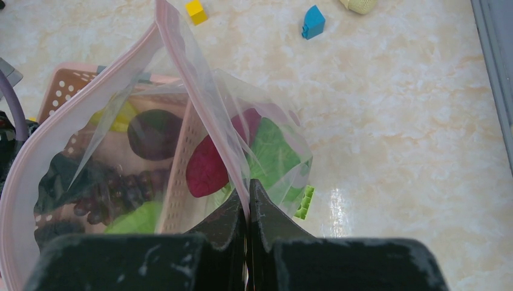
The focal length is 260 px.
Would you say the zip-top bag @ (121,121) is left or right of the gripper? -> It's left for the zip-top bag @ (121,121).
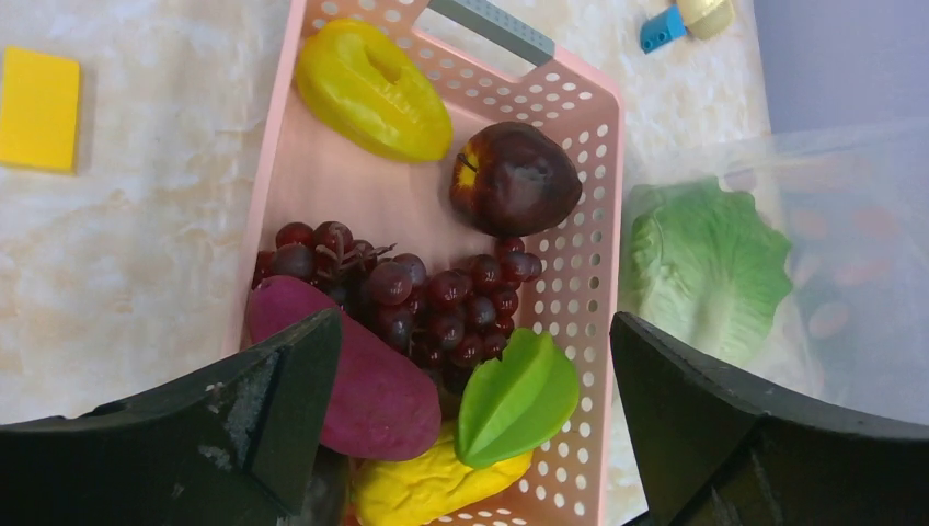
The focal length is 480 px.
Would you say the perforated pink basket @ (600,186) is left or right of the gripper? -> It's right for the perforated pink basket @ (600,186).
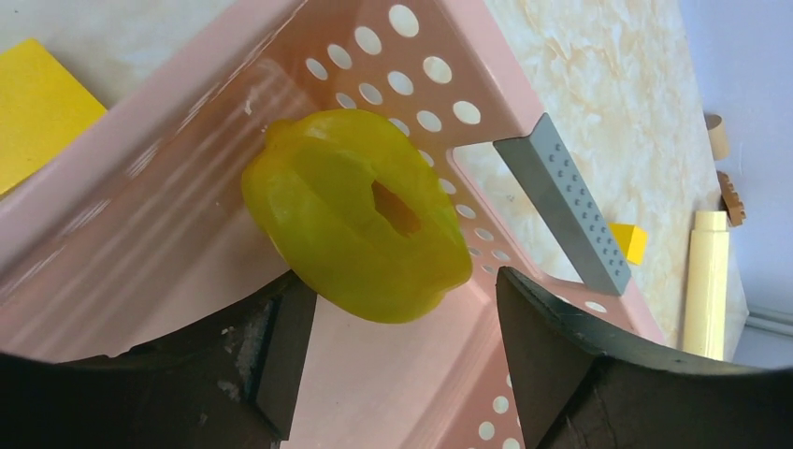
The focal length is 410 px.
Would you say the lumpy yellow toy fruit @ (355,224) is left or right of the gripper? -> It's left for the lumpy yellow toy fruit @ (355,224).
